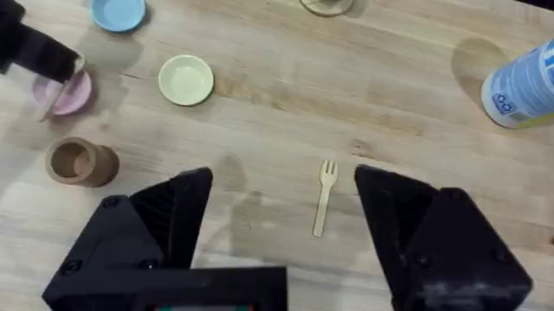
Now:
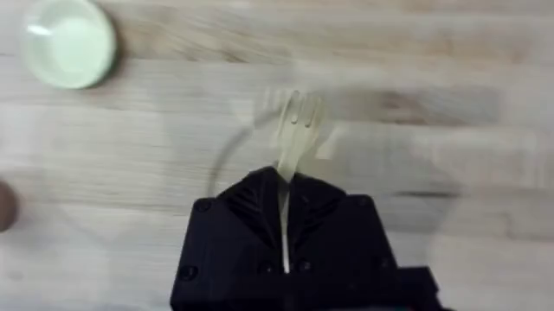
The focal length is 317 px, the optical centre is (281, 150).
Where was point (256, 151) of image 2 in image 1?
[282, 159]
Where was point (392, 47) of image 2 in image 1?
[360, 117]
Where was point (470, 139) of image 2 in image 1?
[396, 171]
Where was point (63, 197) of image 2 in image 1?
[154, 168]
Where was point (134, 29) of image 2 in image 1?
[224, 81]
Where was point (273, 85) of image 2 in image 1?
[296, 124]
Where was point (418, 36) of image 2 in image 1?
[373, 114]
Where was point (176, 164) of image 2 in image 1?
[232, 159]
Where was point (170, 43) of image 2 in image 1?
[243, 92]
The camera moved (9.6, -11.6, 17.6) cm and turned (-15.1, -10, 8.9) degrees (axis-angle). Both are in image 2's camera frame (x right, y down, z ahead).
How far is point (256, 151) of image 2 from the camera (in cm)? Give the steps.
In image 1: (282, 159)
Lens distortion: small
Corrected for the turn = (282, 159) rotated by (15.1, 10, -8.9) degrees = (334, 69)
Parallax in y = 69 - 151 = -82 px
Pixels from centre = 69 - 150 = -81 px
Depth = (focal length × move down - pixels from centre × move ahead) / parallax = (317 × (-11.6) - (-81) × 17.6) / (-82) = (-3677.2 - (-1425.6)) / (-82) = -2251.6 / (-82) = 27.5 cm
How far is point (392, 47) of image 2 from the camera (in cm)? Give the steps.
In image 1: (360, 117)
Lens distortion: small
Corrected for the turn = (360, 117) rotated by (15.1, 10, -8.9) degrees = (416, 4)
Parallax in y = 4 - 47 = -43 px
Pixels from centre = 4 - 150 = -146 px
Depth = (focal length × move down - pixels from centre × move ahead) / parallax = (317 × (-11.6) - (-146) × 17.6) / (-43) = (-3677.2 - (-2569.6)) / (-43) = -1107.6 / (-43) = 25.8 cm
